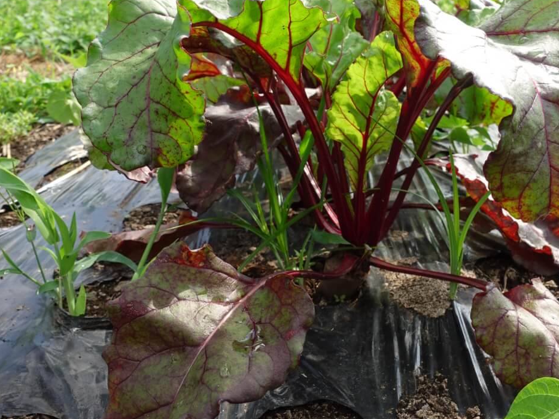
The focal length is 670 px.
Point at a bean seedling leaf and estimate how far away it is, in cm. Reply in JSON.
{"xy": [544, 416], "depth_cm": 28.1}
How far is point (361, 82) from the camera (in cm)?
39.0
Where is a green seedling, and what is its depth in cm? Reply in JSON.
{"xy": [276, 209], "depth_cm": 44.3}
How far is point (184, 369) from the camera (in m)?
0.332
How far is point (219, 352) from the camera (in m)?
0.336
